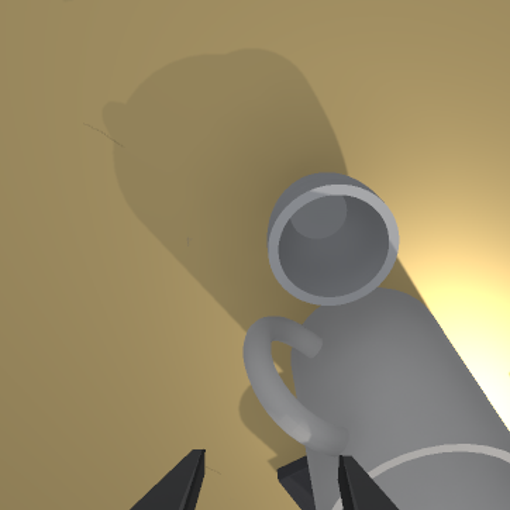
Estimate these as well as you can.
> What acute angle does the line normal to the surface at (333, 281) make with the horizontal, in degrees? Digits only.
5
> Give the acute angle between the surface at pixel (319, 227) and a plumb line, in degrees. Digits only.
90
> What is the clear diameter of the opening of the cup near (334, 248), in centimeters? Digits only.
4.0
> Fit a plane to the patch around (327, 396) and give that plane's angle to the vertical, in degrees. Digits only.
0
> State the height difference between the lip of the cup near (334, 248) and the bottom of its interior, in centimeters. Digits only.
3.7
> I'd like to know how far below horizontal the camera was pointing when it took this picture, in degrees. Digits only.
65
